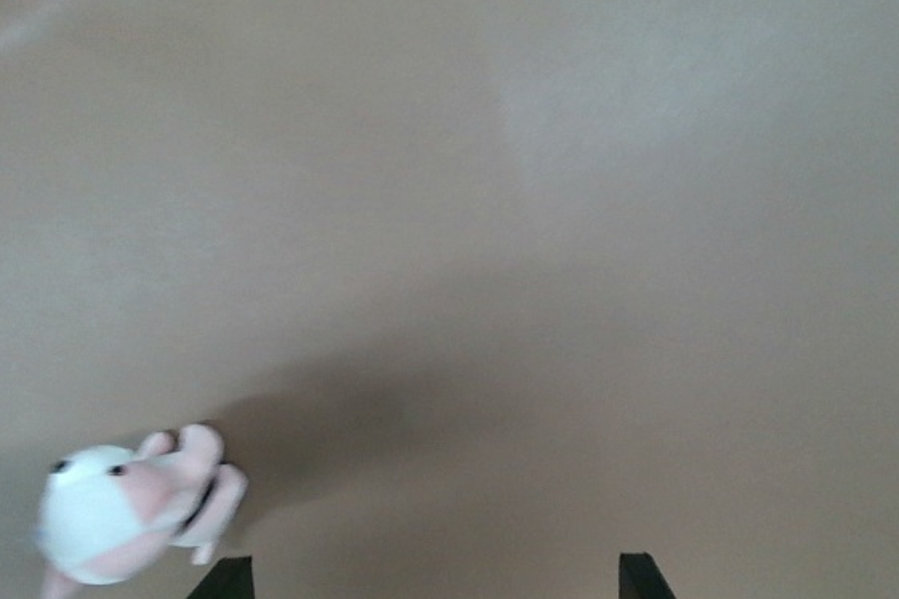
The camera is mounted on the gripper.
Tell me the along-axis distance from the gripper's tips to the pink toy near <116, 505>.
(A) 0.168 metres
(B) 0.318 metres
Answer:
B
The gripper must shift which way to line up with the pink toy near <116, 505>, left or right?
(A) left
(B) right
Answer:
A
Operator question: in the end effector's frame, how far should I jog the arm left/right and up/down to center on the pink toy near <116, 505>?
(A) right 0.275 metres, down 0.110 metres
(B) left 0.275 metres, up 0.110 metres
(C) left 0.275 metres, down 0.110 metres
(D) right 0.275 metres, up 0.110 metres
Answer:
C
